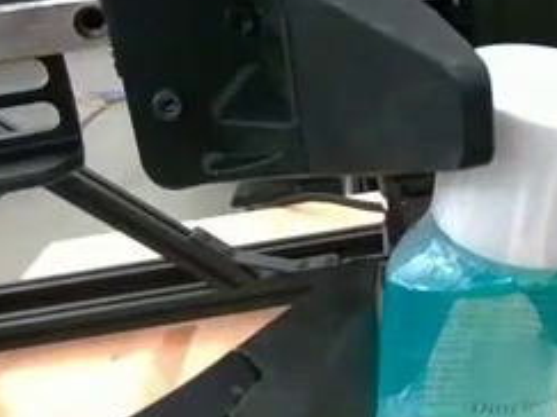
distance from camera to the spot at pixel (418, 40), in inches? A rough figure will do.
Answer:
The camera is separated from the spot at pixel (418, 40) by 3 inches.
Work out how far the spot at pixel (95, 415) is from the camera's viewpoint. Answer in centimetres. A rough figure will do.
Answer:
Looking through the camera, the spot at pixel (95, 415) is about 49 centimetres away.
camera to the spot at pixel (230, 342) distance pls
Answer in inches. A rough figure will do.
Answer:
The estimated depth of the spot at pixel (230, 342) from the camera is 21 inches.
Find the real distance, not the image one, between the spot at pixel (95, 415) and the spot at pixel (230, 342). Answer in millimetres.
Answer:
The segment joining the spot at pixel (95, 415) and the spot at pixel (230, 342) has a length of 93 millimetres.
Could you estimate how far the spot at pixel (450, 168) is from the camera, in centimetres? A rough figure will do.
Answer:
The distance between the lens and the spot at pixel (450, 168) is 8 centimetres.
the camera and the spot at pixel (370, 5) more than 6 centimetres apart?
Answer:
yes
